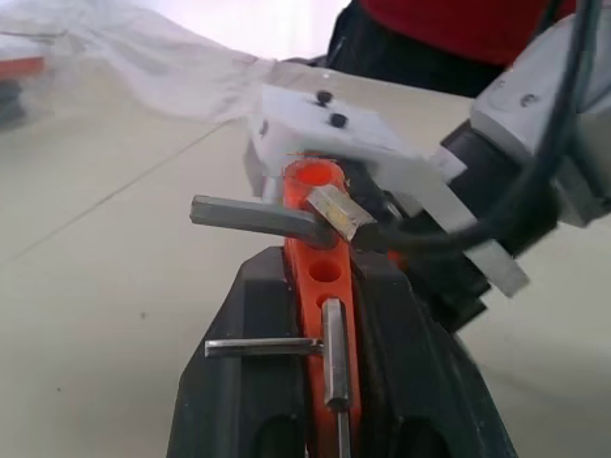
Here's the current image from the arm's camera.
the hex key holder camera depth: 7.9 centimeters
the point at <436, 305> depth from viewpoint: 18.4 centimeters
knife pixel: No knife in view
